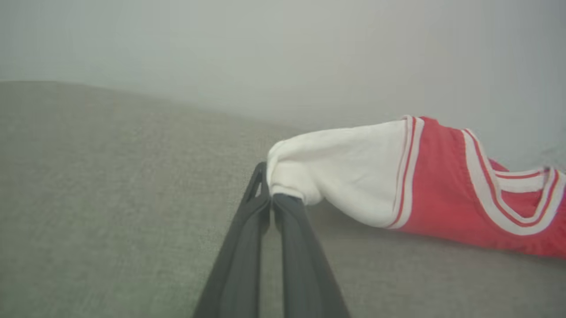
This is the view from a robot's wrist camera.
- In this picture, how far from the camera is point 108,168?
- 6.7 inches
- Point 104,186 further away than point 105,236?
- Yes
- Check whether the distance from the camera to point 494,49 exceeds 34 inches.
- No
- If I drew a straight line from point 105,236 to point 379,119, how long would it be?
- 19.2 inches
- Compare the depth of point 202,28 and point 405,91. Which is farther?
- Point 405,91
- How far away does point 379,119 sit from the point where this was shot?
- 18.6 inches
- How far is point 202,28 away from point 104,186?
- 12.6 inches
